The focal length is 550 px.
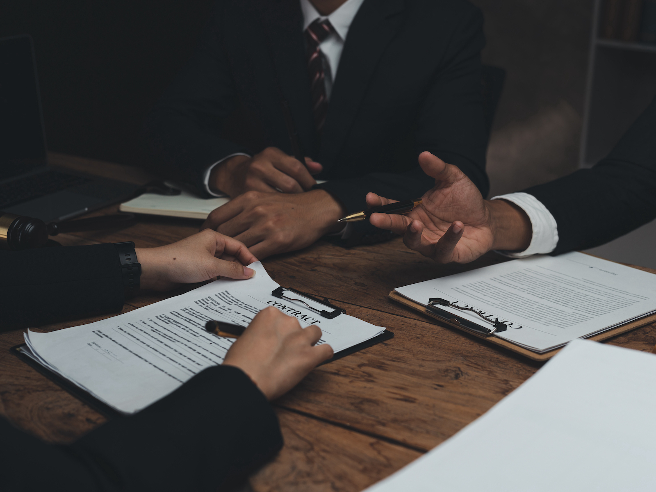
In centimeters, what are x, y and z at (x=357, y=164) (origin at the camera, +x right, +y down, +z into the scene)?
(9, -24, 163)

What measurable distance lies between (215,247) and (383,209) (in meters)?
0.29

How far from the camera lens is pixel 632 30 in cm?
246

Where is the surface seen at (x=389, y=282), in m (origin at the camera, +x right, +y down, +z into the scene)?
(0.10, 0.06, 0.93)

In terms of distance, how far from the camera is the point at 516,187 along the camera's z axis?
331 cm

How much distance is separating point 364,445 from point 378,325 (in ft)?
0.85

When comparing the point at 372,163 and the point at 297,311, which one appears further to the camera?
the point at 372,163

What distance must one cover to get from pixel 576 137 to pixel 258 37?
2.10 m

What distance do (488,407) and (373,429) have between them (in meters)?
0.14

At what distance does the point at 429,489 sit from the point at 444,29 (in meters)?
1.35

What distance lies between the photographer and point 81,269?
826 millimetres

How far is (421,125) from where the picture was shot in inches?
59.8

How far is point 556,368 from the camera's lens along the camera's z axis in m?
0.62

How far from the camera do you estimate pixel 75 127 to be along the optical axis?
2339mm

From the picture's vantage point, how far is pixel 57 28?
223cm

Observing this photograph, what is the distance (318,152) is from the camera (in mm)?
1607

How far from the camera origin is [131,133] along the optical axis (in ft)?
7.17

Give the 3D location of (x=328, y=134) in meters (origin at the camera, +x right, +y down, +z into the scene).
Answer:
(0.00, -0.32, 1.56)

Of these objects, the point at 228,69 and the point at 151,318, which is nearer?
the point at 151,318

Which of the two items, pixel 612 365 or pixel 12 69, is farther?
pixel 12 69

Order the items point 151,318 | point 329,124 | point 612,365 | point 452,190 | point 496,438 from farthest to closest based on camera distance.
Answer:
point 329,124, point 452,190, point 151,318, point 612,365, point 496,438

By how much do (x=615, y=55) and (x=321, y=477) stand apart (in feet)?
9.16

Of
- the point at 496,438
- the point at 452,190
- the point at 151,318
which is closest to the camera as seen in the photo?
the point at 496,438
